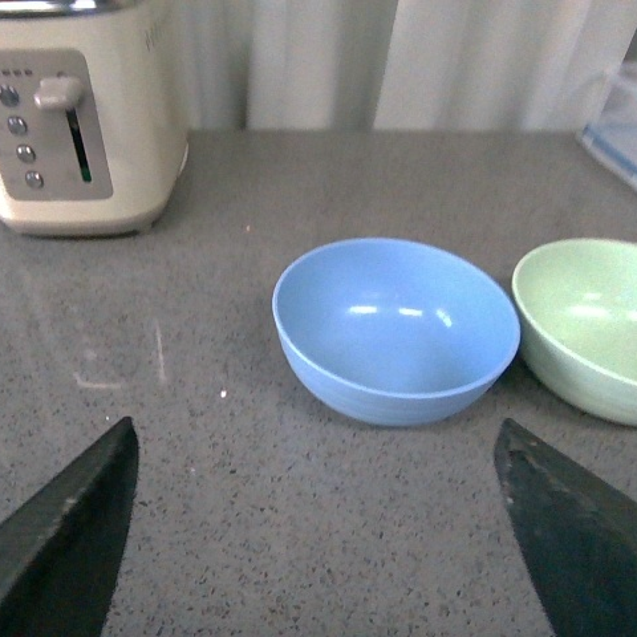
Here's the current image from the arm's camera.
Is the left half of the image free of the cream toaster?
no
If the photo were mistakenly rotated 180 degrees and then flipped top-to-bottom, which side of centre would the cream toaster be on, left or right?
right
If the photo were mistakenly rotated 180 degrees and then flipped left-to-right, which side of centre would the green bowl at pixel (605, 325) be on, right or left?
right
